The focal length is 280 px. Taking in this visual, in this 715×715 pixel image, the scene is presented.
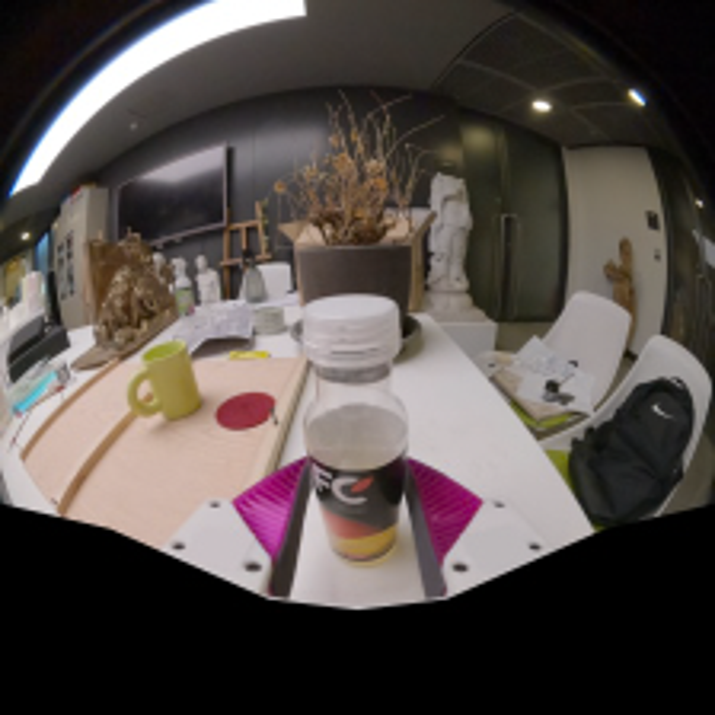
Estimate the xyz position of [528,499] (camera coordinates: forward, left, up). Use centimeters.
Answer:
(20.4, -16.3, -13.8)

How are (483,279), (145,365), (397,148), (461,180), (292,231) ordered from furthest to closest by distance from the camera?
(483,279), (397,148), (461,180), (292,231), (145,365)

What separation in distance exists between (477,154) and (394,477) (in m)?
3.304

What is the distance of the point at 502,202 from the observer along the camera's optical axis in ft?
8.088

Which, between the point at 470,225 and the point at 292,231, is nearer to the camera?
the point at 292,231

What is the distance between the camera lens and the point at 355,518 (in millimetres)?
120

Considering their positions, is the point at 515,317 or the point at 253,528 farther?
the point at 515,317

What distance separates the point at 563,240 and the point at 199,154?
14.267ft

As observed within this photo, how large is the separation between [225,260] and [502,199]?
2999 millimetres

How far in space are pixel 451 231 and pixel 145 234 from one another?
9.773 ft

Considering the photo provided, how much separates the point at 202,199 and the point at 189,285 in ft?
6.249

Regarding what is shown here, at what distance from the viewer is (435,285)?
2185 millimetres

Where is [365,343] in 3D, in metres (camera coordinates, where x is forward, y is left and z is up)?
(0.089, -0.002, 0.004)

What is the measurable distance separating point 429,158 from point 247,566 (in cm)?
297.1

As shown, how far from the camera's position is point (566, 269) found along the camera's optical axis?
2.838 m

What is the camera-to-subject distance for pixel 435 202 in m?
1.938

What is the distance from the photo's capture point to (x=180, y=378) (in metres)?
0.331

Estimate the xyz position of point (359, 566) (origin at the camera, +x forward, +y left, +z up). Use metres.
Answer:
(0.162, 0.000, -0.156)

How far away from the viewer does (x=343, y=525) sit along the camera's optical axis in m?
0.126

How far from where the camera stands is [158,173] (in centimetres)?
177.7

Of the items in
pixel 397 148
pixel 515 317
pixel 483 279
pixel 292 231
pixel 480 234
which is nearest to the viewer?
pixel 292 231

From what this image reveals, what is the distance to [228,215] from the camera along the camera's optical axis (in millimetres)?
2133

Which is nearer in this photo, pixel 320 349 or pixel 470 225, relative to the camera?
pixel 320 349
